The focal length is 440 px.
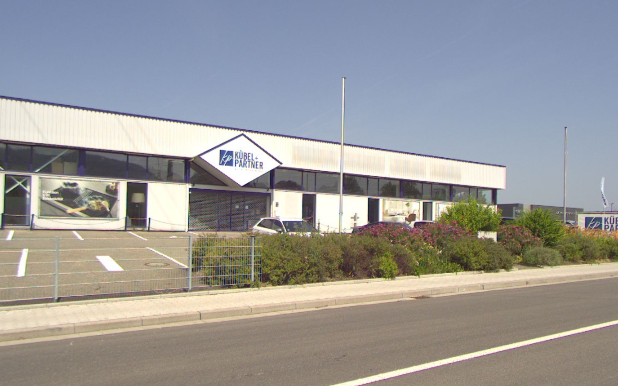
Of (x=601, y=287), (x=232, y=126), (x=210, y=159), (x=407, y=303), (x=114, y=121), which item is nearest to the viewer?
(x=407, y=303)

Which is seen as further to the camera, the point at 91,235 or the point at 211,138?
the point at 211,138

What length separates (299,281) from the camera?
34.5ft

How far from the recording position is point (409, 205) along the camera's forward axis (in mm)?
37511

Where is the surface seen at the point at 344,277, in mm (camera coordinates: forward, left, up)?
(11302, -907, -2090)

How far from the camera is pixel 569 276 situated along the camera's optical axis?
14391mm

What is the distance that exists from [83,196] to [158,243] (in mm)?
9177

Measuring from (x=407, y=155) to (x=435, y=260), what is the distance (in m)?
24.1

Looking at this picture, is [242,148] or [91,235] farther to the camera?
[242,148]

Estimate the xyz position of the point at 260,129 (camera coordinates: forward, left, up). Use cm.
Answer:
(2973, 326, 407)

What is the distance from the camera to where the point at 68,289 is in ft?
28.5

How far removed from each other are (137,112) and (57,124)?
423 cm

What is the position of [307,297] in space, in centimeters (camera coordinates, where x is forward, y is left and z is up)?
(902, 3, -207)

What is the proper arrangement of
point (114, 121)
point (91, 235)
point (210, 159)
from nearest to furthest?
point (91, 235)
point (114, 121)
point (210, 159)

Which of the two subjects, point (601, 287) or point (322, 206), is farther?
point (322, 206)

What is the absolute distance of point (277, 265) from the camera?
10.8 m

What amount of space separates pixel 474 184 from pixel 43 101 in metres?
35.4

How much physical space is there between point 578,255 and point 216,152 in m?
19.3

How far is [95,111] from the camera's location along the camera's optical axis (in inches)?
958

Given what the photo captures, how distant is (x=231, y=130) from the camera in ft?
94.1

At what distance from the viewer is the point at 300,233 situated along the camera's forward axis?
12.5 meters

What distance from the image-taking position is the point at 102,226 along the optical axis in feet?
81.0

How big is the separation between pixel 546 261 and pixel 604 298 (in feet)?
24.5
